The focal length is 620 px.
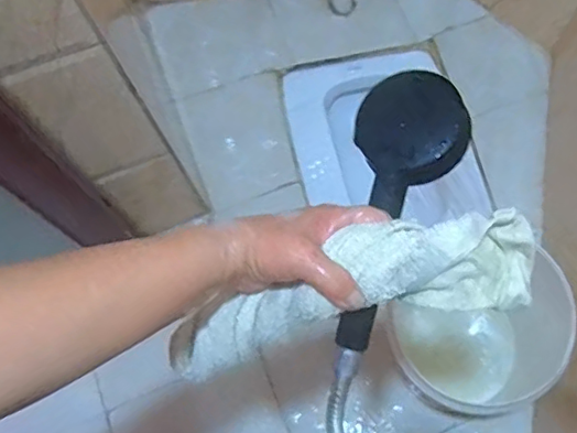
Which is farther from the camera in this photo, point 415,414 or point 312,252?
point 415,414

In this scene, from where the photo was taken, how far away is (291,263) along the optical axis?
403 mm

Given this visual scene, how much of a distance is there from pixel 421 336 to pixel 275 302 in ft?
2.695

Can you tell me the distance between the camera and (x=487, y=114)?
1.410 meters

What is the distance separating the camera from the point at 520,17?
1357mm

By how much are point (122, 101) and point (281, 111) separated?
0.592 meters

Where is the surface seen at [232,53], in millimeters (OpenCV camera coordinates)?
(-129, -397, 1558)

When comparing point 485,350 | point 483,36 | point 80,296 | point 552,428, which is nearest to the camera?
point 80,296

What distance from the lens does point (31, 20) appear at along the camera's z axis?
74.8 centimetres

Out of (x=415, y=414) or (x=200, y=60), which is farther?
(x=200, y=60)

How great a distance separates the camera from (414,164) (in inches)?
17.19

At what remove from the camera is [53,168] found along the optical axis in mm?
916

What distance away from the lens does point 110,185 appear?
112.6 cm

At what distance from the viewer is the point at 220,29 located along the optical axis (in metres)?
1.547

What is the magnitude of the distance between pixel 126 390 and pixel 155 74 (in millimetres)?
665

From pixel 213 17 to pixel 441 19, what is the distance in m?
0.547

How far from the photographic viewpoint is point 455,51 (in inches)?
57.12

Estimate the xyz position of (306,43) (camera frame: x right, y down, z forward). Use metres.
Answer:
(0.048, -0.424, 1.541)

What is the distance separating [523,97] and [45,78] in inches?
39.34

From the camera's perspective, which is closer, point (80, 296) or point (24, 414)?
point (80, 296)

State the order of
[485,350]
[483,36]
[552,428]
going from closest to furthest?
[552,428] → [485,350] → [483,36]

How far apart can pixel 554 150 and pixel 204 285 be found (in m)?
1.077

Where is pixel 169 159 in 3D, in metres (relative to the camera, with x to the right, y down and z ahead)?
(-0.198, -0.098, 1.110)
